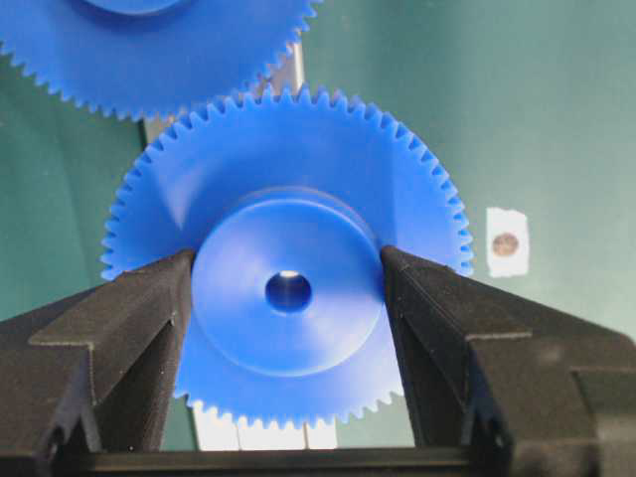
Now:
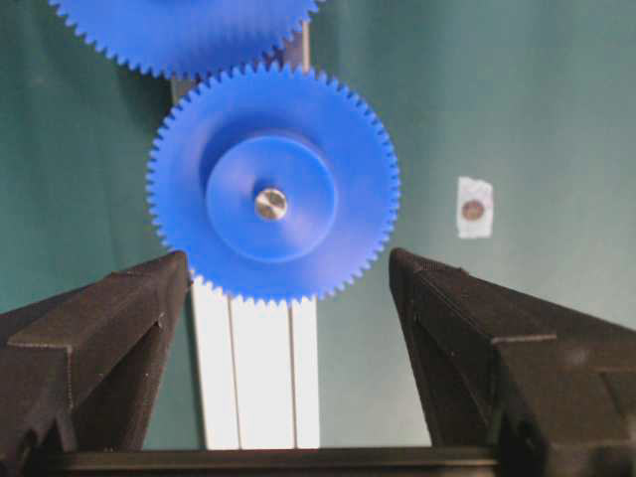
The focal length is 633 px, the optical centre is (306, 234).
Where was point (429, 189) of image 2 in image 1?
hidden
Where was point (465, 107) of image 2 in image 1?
[490, 128]
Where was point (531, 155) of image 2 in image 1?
[570, 179]
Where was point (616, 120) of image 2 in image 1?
out of view
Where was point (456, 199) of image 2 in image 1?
[486, 233]
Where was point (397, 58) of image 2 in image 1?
[408, 76]
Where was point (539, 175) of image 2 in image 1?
[580, 201]
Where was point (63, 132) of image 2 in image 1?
[29, 183]
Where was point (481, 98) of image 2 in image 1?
[509, 117]
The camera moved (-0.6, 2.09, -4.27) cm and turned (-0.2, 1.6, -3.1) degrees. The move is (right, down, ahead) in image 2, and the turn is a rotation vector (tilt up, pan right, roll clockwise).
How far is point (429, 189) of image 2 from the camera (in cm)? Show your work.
In image 1: hidden, so can't triangulate
Depth by eye ≈ 32.3 cm
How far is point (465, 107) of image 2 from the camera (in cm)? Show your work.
In image 1: (490, 128)
Lens distortion: small
With the camera's turn undone = (490, 128) rotated by (0.2, -1.6, 3.1) degrees = (477, 136)
Disparity in y = 136 - 107 = 29 px
Pixels from centre = 136 - 234 = -98 px
Depth = (focal length * move down - pixels from centre * move ahead) / disparity = (633 * 2.09 - (-98) * (-4.27)) / 29 = (1322.97 - 418.46) / 29 = 904.51 / 29 = 31.2 cm
